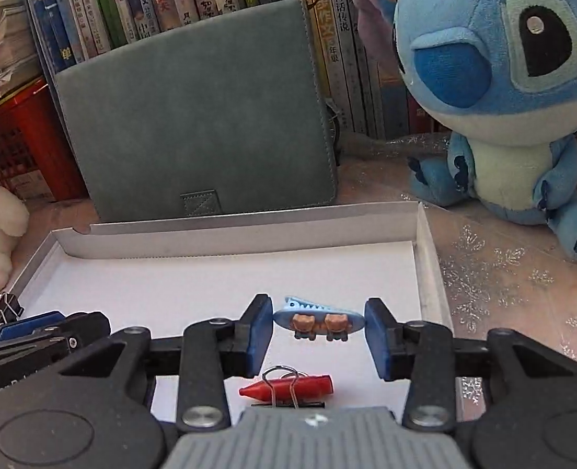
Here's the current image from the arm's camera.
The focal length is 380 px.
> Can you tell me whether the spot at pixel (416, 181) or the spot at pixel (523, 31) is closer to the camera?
the spot at pixel (523, 31)
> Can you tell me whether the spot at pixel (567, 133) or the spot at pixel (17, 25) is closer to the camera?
the spot at pixel (567, 133)
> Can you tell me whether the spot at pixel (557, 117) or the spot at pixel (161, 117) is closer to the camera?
the spot at pixel (557, 117)
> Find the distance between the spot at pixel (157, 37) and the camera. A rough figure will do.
about 24 centimeters
